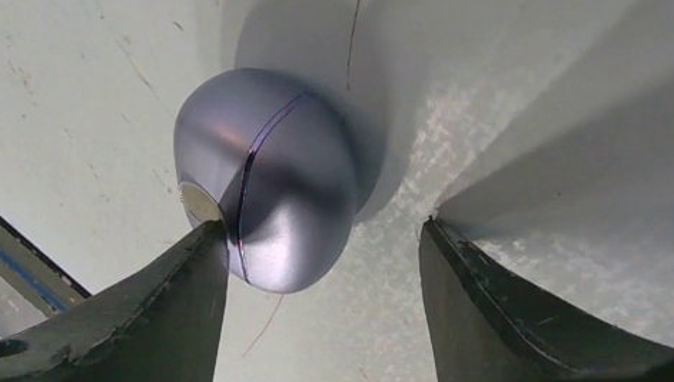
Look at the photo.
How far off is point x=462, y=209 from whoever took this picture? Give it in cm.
13.9 cm.
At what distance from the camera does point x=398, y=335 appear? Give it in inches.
7.6 in.
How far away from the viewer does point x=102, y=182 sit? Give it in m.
0.255 m.
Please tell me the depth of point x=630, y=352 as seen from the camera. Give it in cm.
7.2 cm.
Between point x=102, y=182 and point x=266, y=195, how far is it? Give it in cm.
14.9 cm.
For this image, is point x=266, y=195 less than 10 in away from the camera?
Yes.
